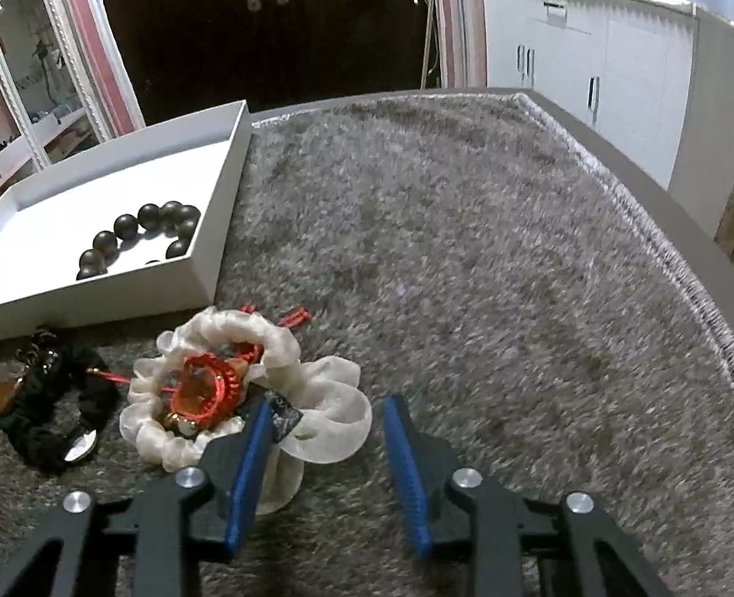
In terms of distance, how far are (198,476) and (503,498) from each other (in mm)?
65

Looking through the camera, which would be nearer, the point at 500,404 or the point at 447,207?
the point at 500,404

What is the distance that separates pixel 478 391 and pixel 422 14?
179.8 cm

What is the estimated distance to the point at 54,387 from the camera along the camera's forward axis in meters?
0.143

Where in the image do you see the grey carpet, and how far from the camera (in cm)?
(483, 269), 18.6 cm

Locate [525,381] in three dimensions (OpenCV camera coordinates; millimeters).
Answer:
(63, 32, 142)

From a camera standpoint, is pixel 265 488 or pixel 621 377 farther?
pixel 621 377

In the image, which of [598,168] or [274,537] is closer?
[274,537]

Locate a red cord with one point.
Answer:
(206, 391)

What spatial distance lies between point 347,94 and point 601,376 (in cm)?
178.5

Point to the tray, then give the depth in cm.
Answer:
[75, 303], 16.6 cm

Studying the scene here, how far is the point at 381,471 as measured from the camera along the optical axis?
123 millimetres

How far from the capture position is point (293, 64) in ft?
4.849

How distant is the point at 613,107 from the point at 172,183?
934mm

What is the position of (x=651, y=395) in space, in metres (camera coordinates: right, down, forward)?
(0.122, 0.040, 0.128)

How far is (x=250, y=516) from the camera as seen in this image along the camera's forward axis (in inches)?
2.87

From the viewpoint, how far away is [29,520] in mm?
100

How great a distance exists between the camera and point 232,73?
145.6cm

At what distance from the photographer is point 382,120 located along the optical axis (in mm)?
327

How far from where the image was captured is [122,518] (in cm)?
5.9
